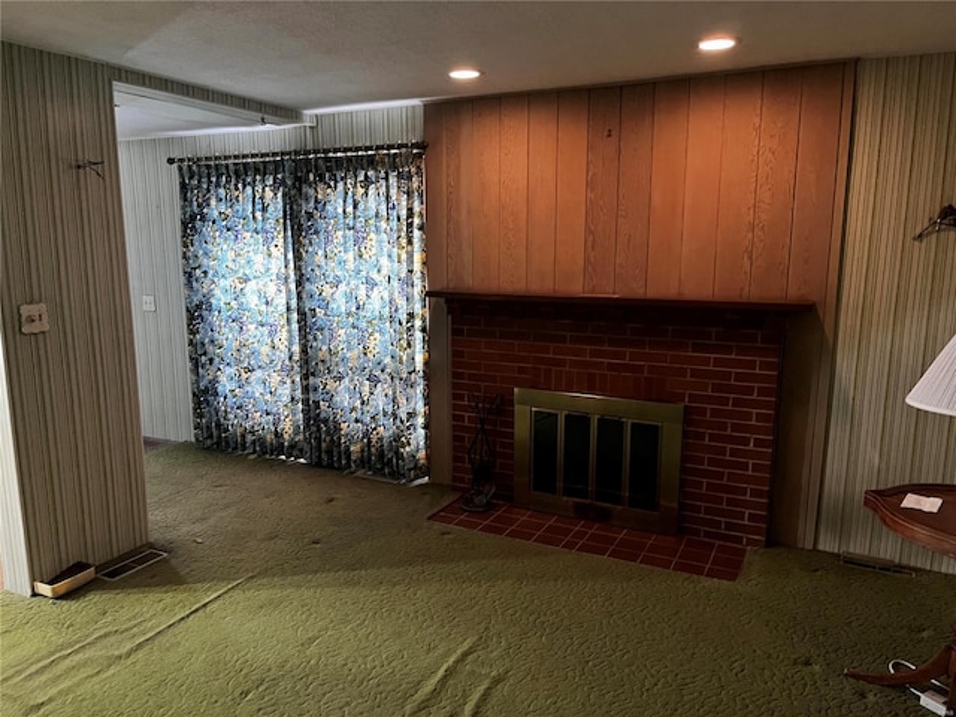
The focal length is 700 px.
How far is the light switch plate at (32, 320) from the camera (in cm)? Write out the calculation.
Edges: (34, 303), (34, 334)
True size ~ 12.4 cm
Size in the image = 334 - 303 = 31 px
Distance = focal length * true size / size in the image = 700 * 12.4 / 31 = 280.0 cm
